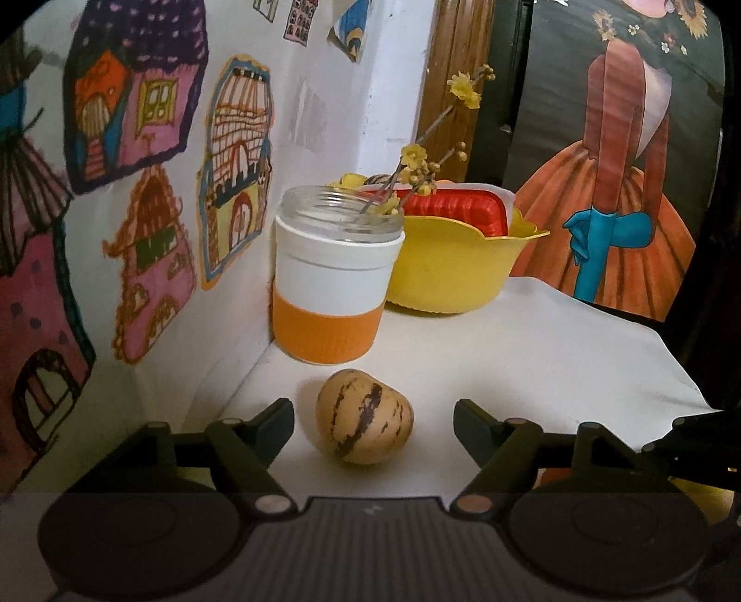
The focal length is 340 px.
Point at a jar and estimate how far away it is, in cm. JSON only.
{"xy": [335, 273], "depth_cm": 19.4}
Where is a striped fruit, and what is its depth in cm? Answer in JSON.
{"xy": [365, 417], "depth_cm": 14.6}
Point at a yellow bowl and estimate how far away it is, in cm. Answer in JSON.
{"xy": [454, 269], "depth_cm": 26.4}
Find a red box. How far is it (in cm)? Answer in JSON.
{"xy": [454, 209], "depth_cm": 28.2}
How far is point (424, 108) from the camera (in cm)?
37.8
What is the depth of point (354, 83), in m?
0.301
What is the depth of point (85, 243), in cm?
6.1
